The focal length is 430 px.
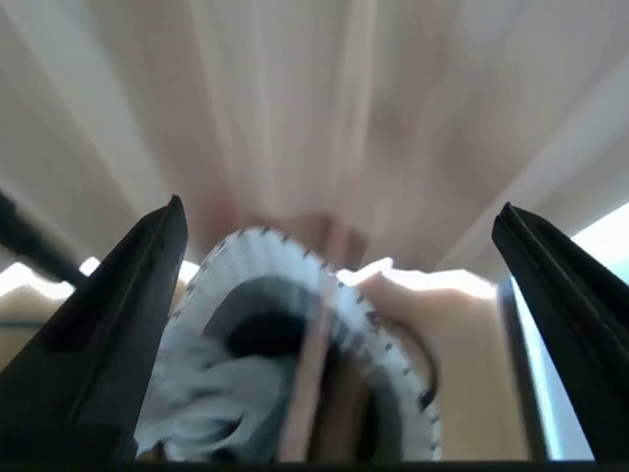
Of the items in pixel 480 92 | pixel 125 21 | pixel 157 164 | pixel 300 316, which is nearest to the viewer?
pixel 125 21

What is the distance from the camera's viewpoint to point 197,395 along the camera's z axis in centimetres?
53.2

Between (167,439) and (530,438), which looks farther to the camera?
(530,438)

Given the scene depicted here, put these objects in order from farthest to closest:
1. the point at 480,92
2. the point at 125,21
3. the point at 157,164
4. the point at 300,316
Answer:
the point at 300,316, the point at 157,164, the point at 480,92, the point at 125,21

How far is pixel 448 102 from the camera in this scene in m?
0.535

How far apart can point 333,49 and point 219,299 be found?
17.85 inches

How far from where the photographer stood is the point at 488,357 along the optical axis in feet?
3.449

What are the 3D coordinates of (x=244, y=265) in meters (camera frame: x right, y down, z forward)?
(-0.120, 0.051, 0.730)

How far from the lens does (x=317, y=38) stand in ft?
1.417

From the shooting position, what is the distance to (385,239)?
3.069 feet

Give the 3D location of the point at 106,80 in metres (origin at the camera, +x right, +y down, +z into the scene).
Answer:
(-0.231, -0.173, 0.469)

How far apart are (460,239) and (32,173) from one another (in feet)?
2.606

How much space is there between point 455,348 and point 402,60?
2.589ft

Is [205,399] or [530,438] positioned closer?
[205,399]

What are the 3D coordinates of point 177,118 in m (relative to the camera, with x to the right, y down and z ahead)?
(-0.176, -0.151, 0.545)

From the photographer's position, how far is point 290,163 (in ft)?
2.147

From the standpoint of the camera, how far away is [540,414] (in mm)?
924

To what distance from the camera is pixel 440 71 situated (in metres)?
0.485

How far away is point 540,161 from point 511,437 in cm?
65.3

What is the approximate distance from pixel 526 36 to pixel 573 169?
29.2cm

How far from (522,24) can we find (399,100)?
0.154m

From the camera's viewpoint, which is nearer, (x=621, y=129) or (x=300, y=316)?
(x=621, y=129)

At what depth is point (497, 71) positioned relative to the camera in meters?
0.482
